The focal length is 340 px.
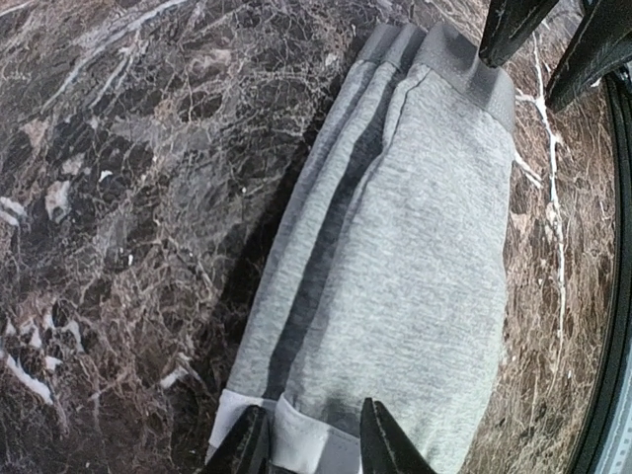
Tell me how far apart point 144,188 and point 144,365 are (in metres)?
0.066

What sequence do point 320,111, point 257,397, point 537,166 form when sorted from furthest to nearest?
point 537,166 → point 320,111 → point 257,397

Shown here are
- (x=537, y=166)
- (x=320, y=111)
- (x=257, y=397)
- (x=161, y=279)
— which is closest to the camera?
(x=257, y=397)

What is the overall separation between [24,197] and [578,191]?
320 millimetres

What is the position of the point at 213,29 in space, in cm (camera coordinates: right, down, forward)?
(-4.5, -10.0, 13.7)

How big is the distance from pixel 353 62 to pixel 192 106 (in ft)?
0.266

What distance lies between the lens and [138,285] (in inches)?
4.41

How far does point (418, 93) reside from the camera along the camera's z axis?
122 mm

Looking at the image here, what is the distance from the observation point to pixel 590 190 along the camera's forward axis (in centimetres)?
19.3

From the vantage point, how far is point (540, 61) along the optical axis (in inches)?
8.12

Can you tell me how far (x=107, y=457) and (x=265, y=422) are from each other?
0.245ft

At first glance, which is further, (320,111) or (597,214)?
(597,214)

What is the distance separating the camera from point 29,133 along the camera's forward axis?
107 millimetres

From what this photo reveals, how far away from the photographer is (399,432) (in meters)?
0.071

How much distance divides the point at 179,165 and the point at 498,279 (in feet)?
0.423

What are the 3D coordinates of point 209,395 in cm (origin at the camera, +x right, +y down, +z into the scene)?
(-3.6, 5.7, 11.2)

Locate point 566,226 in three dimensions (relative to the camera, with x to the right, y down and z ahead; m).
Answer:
(0.168, -0.008, 0.176)

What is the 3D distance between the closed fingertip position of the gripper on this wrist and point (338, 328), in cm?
2.9

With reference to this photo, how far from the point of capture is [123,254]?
0.368 ft

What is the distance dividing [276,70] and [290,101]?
0.018m

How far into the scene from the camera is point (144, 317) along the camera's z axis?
11.1 cm

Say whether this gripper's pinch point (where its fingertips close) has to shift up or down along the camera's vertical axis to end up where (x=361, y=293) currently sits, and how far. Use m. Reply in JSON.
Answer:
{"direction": "up", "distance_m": 0.037}

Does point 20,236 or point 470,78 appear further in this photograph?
point 470,78

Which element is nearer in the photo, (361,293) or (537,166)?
(361,293)

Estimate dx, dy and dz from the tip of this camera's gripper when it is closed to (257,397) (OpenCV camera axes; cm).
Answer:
(-1.8, -0.6, 0.2)

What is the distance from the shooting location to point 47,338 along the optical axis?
0.099m

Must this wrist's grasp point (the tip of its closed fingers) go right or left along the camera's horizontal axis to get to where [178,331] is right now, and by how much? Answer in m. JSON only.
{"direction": "left", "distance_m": 0.049}
